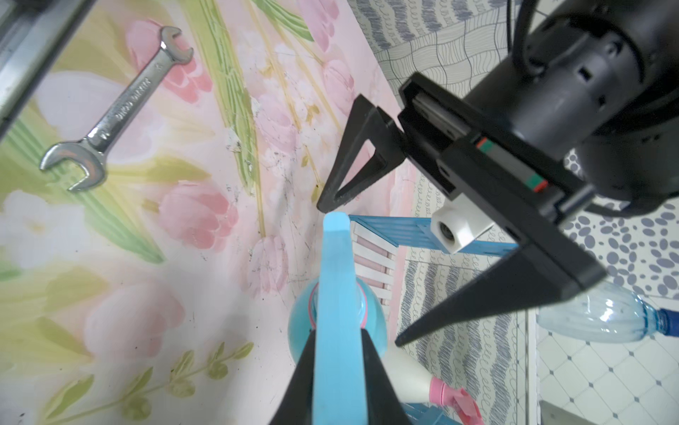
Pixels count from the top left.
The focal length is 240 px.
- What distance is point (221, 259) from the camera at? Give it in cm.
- 24.8 cm
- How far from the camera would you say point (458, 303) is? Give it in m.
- 0.102 m
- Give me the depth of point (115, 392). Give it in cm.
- 18.2 cm
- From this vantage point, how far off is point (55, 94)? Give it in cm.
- 15.6 cm
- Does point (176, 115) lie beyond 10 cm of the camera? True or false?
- true
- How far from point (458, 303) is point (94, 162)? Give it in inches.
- 9.5 in
